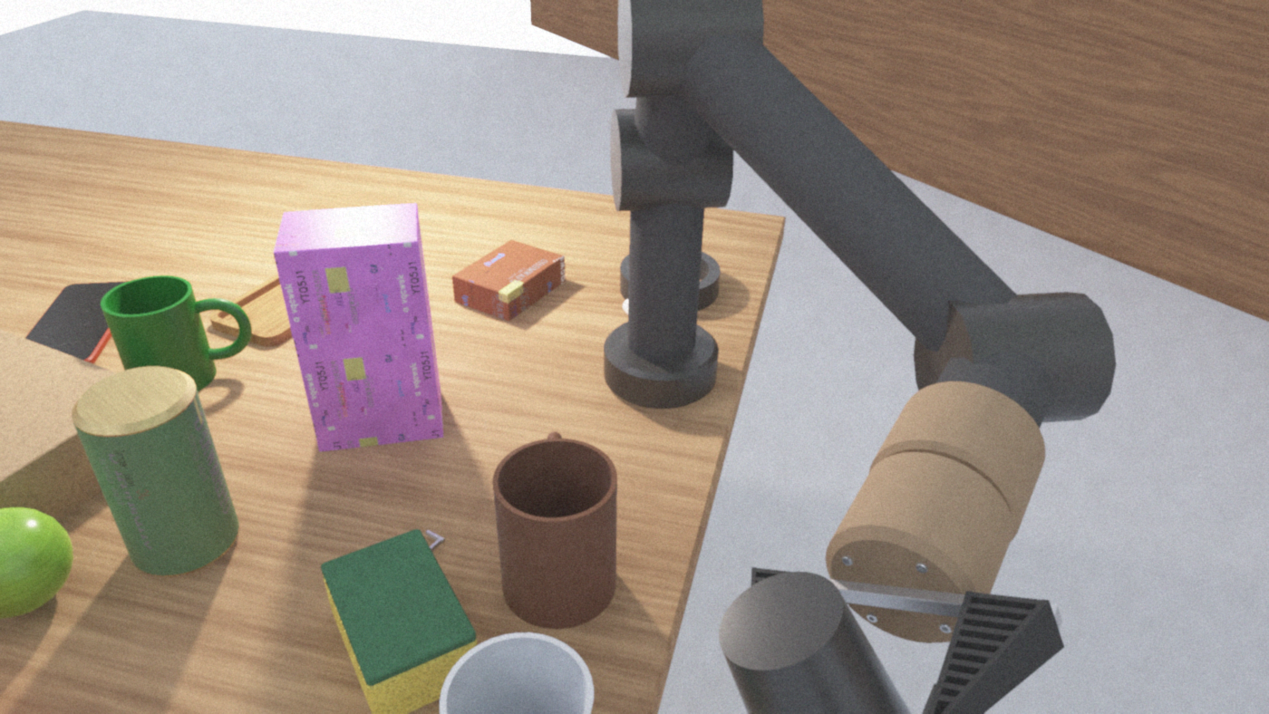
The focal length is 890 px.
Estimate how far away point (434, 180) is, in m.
1.10
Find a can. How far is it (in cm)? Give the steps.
Location: (158, 468)
Edges: (120, 372), (203, 567)
Size in pixels = √((203 − 120)² + (567 − 372)²) = 212 px
Physical size ≈ 13.2 cm
Distance = focal length × physical size ÷ size in pixels = 890 × 13.2 ÷ 212 = 55.4 cm
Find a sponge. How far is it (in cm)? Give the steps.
Location: (398, 621)
Edges: (345, 645), (458, 601)
Size in pixels = √((458 − 345)² + (645 − 601)²) = 121 px
Physical size ≈ 6.3 cm
Distance = focal length × physical size ÷ size in pixels = 890 × 6.3 ÷ 121 = 46.3 cm
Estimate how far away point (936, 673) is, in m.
1.62
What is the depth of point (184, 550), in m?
0.55
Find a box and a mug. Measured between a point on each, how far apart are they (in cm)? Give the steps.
Box: at (362, 323), depth ≈ 61.6 cm
Mug: at (557, 551), depth ≈ 50.1 cm
Offset across the image ≈ 19.6 cm
Depth offset = 61.6 − 50.1 = 11.5 cm
Straight-line distance = √(offset across the image² + depth offset²) = √(19.6² + 11.5²) = 22.7 cm
